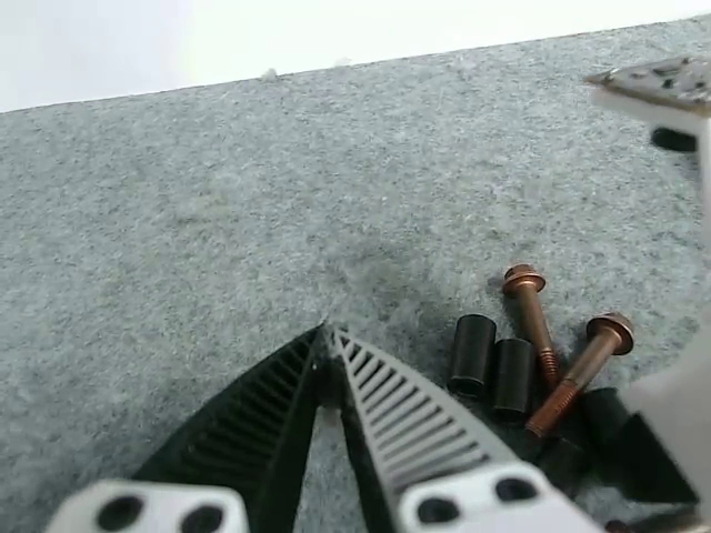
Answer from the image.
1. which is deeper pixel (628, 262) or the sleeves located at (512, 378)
pixel (628, 262)
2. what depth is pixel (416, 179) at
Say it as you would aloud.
thirteen inches
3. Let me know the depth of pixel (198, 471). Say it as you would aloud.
three inches
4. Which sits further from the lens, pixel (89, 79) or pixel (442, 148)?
pixel (89, 79)
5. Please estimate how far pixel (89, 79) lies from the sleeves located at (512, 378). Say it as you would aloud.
sixteen inches
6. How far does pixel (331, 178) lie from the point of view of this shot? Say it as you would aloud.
thirteen inches
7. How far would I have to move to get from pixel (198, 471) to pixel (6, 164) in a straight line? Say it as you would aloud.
fifteen inches
